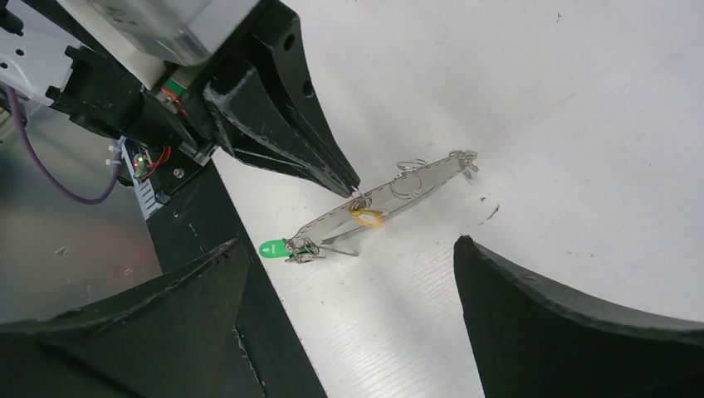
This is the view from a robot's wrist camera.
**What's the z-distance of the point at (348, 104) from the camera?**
~0.419 metres.

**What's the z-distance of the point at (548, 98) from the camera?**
~0.345 metres.

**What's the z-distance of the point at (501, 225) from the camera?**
~0.331 metres.

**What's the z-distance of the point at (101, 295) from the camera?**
~0.473 metres.

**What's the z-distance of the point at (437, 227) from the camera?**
~0.350 metres.

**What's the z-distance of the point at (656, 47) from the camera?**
~0.325 metres.

